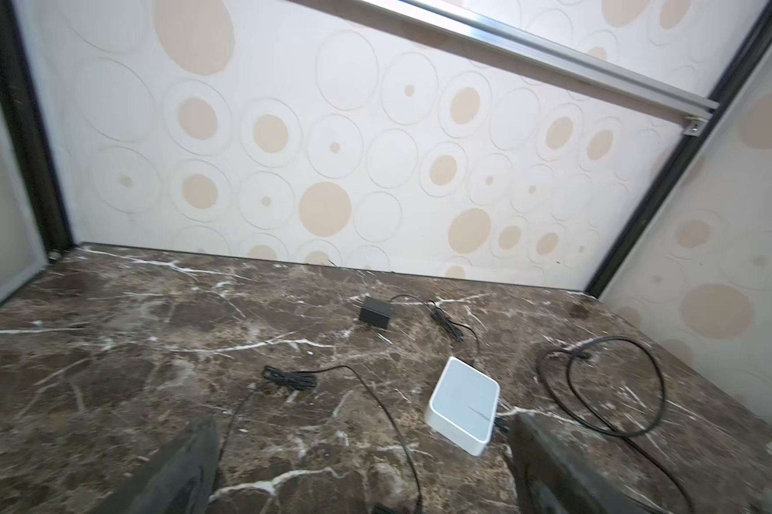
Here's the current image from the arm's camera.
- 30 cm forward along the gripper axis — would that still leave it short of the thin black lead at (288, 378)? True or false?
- false
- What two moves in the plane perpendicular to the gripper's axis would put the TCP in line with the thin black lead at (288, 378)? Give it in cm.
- It's 8.0 cm to the left and 17.2 cm down in the gripper's frame.
